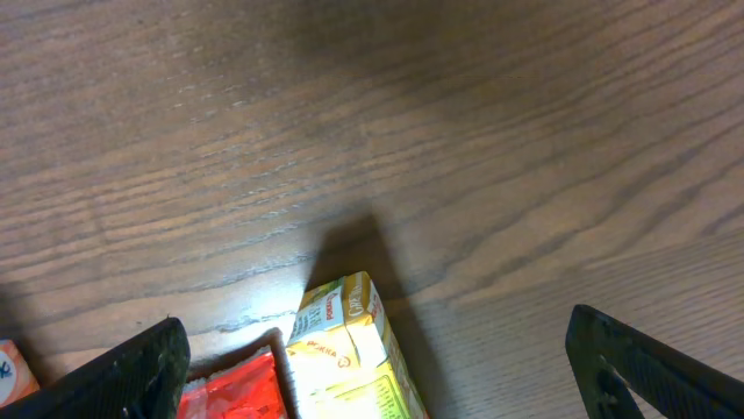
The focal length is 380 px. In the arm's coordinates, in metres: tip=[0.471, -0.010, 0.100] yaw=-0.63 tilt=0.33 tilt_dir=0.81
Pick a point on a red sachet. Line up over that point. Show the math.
Red sachet: pixel (238, 393)
Spot straight below the gripper: (360, 253)
Gap right in the picture ≈ -0.062 m
Gap up in the picture ≈ -0.068 m
Picture right, in the arm's axes = (cos(yaw), sin(yaw)) = (cos(-0.63), sin(-0.63)) = (0.808, -0.589)
Picture up, in the arm's axes = (-sin(yaw), cos(yaw)) = (0.589, 0.808)
Move = gap right * picture right + gap up * picture up = -0.062 * (0.808, -0.589) + (-0.068) * (0.589, 0.808) = (-0.090, -0.018) m
Goal = tip + move = (0.471, -0.010) + (-0.090, -0.018) = (0.381, -0.028) m
Length of the move = sqrt((-0.090)^2 + (-0.018)^2) = 0.092 m
Lined up before moving (within 0.02 m)? 0.092 >= 0.02, so no
